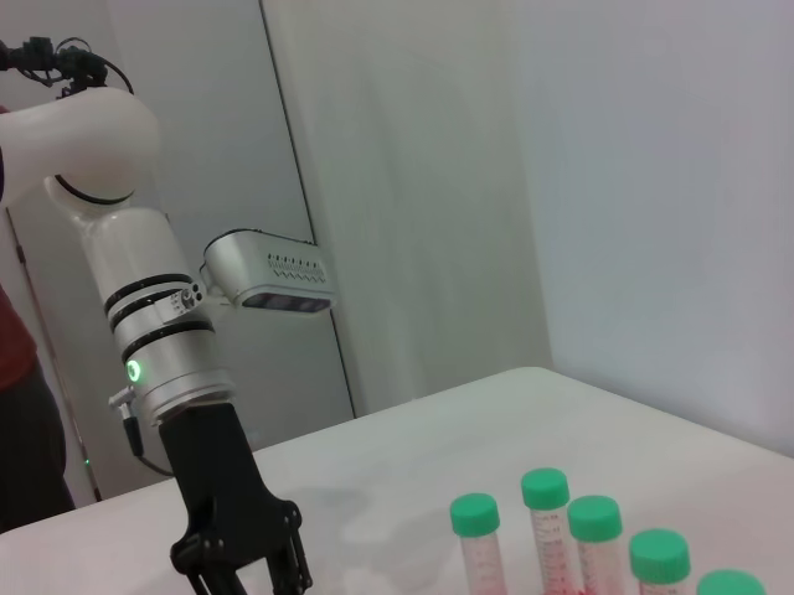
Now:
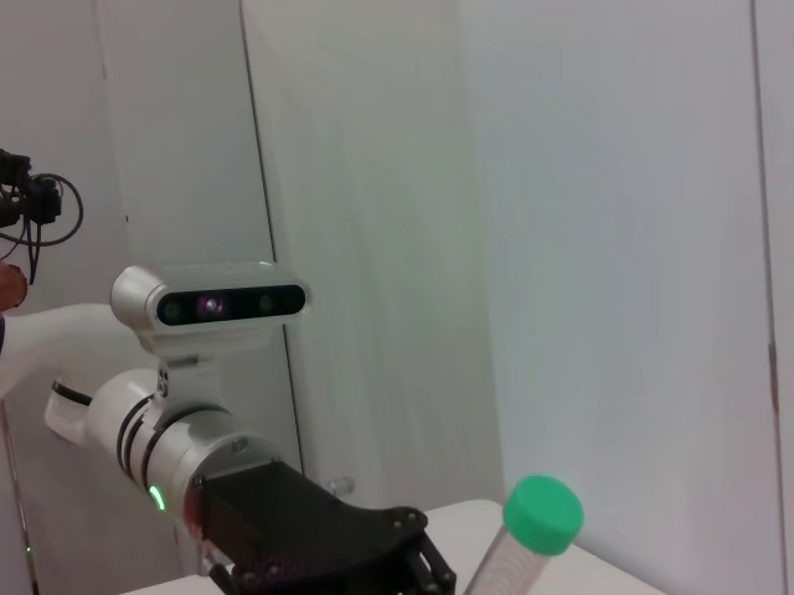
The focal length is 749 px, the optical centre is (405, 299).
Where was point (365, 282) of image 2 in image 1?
[390, 164]
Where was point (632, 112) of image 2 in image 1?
out of view
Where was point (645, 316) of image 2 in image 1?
[700, 146]
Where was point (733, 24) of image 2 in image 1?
out of view
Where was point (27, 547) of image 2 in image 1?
[86, 459]
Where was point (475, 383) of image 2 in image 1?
[512, 255]
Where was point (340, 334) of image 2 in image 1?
[368, 223]
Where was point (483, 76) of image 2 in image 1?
out of view
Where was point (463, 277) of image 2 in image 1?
[493, 143]
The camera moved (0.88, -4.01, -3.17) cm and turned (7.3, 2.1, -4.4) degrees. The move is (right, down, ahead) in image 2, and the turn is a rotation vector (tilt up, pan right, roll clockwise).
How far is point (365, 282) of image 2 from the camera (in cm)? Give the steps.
Match in image 1: (390, 164)
Lens distortion: small
Without the rotation = (390, 164) rotated by (-7.3, -2.1, 4.4) degrees = (370, 259)
Parallax in y = 259 - 282 = -23 px
Pixels from centre = 259 - 299 = -40 px
Depth = (focal length * move down - pixels from centre * move ahead) / parallax = (749 * (-4.01) - (-40) * (-3.17)) / (-23) = (-3003.49 - 126.8) / (-23) = -3130.29 / (-23) = 136.1 cm
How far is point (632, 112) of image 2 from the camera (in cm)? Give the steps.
Match in image 1: out of view, so can't triangulate
Estimated depth ~ 61.2 cm
